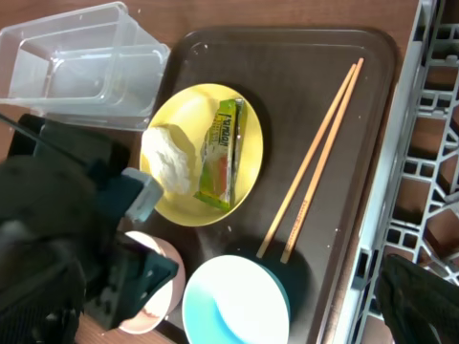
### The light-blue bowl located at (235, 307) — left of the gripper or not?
nope

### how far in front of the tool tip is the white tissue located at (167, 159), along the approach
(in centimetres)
around 30.7 centimetres

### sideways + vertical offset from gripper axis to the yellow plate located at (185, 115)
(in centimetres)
6.0 centimetres left, then 3.9 centimetres down

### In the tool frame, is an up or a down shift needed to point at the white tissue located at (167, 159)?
down

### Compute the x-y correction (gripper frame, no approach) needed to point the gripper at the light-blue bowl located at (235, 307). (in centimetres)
1.0 centimetres right, then 21.9 centimetres down

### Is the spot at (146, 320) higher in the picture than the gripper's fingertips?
nope

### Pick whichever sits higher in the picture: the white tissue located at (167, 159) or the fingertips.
the white tissue located at (167, 159)

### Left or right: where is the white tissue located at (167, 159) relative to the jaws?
left

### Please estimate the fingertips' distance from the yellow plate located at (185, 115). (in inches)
around 14.4 inches

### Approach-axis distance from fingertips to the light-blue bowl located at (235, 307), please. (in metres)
around 0.186 metres

